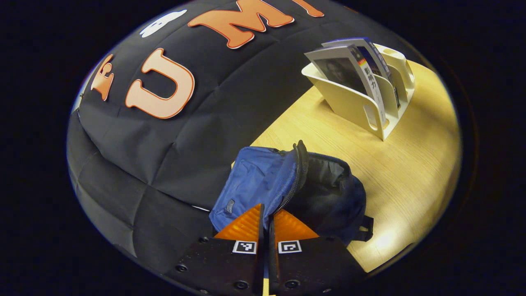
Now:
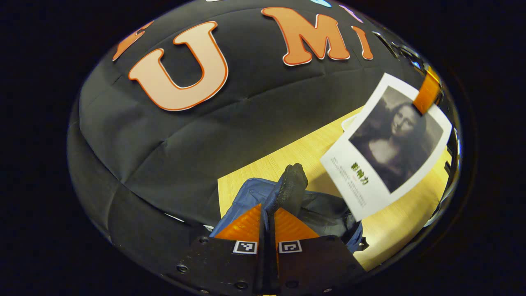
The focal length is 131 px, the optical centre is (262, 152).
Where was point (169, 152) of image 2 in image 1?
[180, 149]
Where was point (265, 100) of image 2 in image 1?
[235, 82]
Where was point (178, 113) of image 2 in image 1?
[175, 117]
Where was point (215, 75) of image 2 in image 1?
[185, 80]
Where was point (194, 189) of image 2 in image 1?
[213, 177]
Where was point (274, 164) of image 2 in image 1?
[272, 134]
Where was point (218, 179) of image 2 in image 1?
[232, 164]
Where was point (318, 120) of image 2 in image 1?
[301, 81]
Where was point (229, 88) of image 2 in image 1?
[200, 84]
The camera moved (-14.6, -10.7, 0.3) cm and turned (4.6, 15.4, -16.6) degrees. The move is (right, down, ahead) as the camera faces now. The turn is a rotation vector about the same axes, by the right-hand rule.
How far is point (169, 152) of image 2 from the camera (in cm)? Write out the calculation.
Match in image 1: (180, 149)
Lens distortion: too large to triangulate
Depth by eye ≈ 43.8 cm
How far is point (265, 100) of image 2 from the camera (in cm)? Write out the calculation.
Match in image 1: (235, 82)
Lens distortion: too large to triangulate
Depth by eye ≈ 43.3 cm
